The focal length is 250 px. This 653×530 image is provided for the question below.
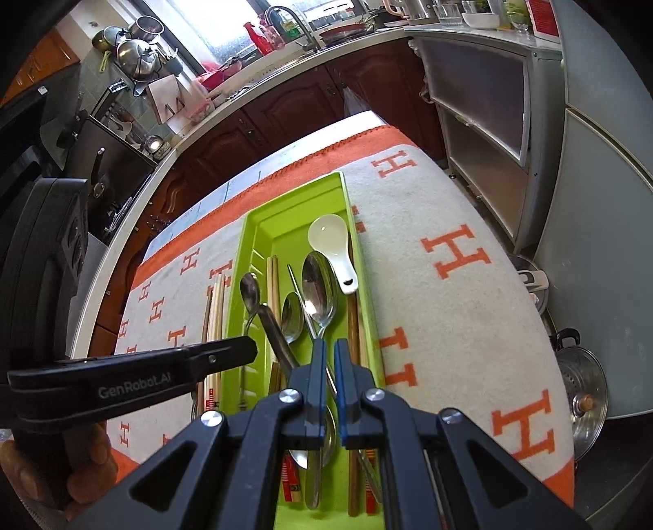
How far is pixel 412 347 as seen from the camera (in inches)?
6.57

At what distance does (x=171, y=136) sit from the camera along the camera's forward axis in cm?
91.2

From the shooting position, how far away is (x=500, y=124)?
17.44 inches

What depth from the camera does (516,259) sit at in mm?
639

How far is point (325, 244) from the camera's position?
0.771 feet

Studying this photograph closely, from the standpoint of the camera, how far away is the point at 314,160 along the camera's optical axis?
361 millimetres

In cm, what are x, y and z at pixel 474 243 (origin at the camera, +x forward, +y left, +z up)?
(18.2, -12.3, 3.2)

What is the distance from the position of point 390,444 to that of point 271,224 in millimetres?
262

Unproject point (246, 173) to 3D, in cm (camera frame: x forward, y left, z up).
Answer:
(47.0, 16.8, 22.5)

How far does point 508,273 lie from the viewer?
15.7 centimetres

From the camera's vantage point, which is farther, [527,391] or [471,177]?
[471,177]

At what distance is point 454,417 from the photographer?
6.4 cm

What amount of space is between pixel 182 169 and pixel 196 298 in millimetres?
876

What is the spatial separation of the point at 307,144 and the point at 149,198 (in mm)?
625

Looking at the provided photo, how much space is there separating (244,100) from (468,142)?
2.844 ft

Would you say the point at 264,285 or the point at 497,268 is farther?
the point at 264,285

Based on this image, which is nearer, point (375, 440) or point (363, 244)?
point (375, 440)

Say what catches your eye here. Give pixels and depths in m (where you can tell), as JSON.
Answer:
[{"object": "tray", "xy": [294, 212], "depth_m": 0.268}, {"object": "large metal spoon", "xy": [320, 293], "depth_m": 0.200}, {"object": "steel pot", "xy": [580, 383]}, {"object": "orange-and-cream H-patterned cloth", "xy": [449, 285], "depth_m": 0.176}]
